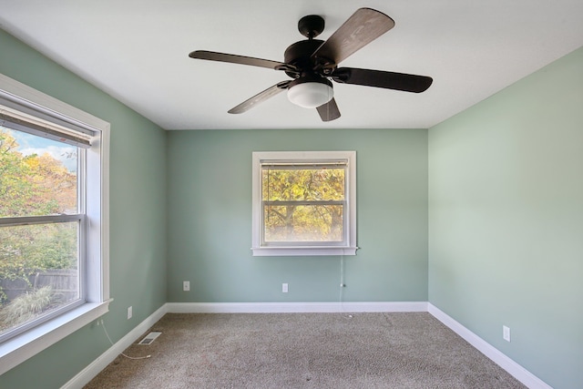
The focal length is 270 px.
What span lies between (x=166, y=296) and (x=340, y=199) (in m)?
2.56

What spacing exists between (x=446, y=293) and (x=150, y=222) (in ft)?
11.4

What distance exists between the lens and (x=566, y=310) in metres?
1.81

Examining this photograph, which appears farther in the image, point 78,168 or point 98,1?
point 78,168

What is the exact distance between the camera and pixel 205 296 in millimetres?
3471

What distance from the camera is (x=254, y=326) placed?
3068mm

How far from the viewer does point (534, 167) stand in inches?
80.1

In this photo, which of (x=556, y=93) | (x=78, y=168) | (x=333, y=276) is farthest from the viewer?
(x=333, y=276)

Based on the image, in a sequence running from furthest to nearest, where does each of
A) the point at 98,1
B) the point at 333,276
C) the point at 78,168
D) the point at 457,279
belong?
the point at 333,276 > the point at 457,279 > the point at 78,168 > the point at 98,1

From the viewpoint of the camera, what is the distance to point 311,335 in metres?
2.85

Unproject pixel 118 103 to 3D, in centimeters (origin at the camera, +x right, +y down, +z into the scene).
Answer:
(-161, -85, 254)

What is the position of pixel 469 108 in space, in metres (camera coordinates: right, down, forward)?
(1.79, -0.86, 2.73)

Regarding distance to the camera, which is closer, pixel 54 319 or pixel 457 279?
pixel 54 319

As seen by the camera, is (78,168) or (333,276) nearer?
(78,168)

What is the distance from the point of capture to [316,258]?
3.47 m

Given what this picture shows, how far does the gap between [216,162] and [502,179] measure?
3.03 meters

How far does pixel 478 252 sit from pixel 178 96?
3.17m

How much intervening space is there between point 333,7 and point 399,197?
104 inches

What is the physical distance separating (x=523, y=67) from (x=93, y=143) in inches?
133

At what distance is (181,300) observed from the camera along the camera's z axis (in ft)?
11.4

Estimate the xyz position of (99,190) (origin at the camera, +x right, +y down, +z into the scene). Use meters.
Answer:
(-1.61, -0.03, 2.28)

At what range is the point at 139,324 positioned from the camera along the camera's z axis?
9.34 ft

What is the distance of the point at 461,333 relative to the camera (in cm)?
281
